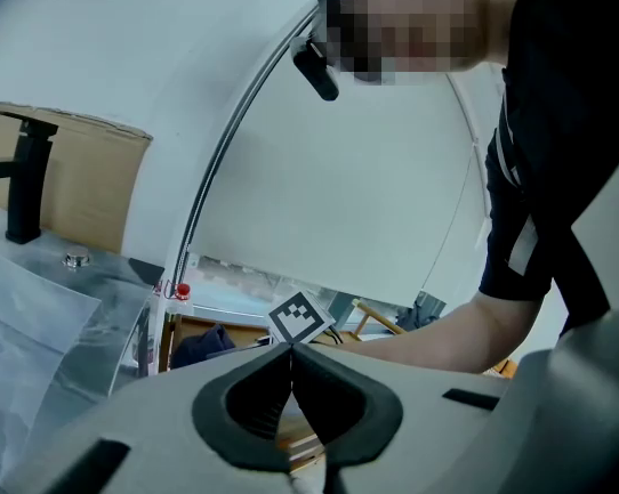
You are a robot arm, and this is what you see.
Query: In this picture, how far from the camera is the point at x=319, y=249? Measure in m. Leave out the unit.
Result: 0.693
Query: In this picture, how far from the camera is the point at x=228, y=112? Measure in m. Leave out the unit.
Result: 0.377
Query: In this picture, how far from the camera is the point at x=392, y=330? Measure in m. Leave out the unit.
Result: 0.557
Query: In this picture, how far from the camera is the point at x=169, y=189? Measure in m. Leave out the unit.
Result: 0.228
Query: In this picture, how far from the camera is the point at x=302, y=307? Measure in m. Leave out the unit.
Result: 0.209
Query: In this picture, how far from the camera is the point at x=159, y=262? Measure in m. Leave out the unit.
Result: 0.249
